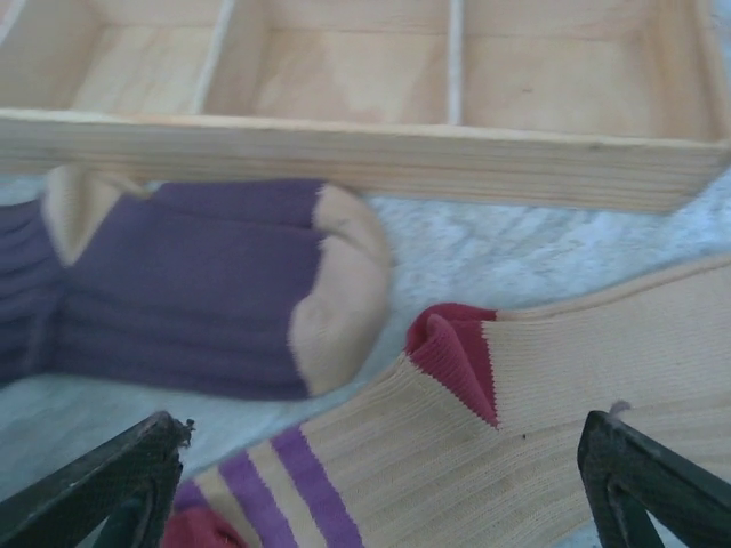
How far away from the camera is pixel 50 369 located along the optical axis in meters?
0.195

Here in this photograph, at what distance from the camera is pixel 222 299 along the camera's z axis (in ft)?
0.652

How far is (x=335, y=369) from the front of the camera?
0.185 metres

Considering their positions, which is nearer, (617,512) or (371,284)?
(617,512)

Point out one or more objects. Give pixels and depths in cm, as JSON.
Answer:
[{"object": "wooden tray", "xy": [343, 143], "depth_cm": 18.9}]

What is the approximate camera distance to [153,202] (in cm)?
20.8

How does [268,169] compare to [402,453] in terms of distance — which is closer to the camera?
[402,453]

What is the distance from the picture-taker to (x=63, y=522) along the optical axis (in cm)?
6.2

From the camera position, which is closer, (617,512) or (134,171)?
(617,512)

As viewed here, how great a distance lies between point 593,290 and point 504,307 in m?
0.042

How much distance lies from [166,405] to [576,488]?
17.2 cm

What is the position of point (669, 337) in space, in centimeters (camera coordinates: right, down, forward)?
(13.0, 2.7, 19.2)

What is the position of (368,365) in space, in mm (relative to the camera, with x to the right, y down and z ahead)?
(-1, 40, 195)

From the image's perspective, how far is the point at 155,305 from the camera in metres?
0.200

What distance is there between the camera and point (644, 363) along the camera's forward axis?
18.8cm

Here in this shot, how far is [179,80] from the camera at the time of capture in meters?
0.259

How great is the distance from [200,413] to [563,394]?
154 millimetres

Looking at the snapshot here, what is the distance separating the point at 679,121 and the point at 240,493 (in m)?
0.252
